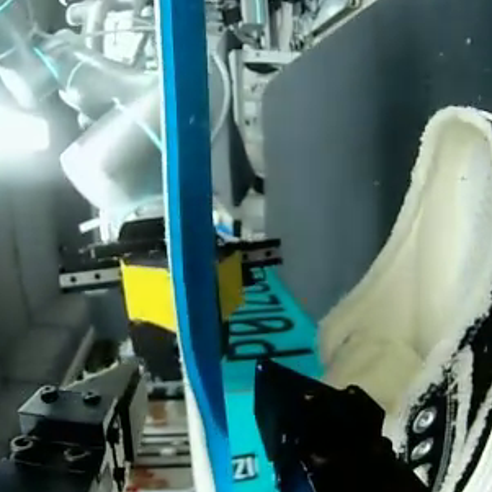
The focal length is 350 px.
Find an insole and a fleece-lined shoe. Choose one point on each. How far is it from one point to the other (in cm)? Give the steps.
Insole: at (185, 249), depth ≈ 7.5 cm
Fleece-lined shoe: at (466, 314), depth ≈ 9.1 cm
Gap in the image plane ≈ 9.8 cm
Depth gap = 9.1 - 7.5 = 1.6 cm
Distance = √(gap in the image plane² + depth gap²) = √(9.8² + 1.6²) = 9.9 cm
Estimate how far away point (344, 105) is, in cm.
31.9
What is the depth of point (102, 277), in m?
0.199
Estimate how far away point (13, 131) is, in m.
2.426
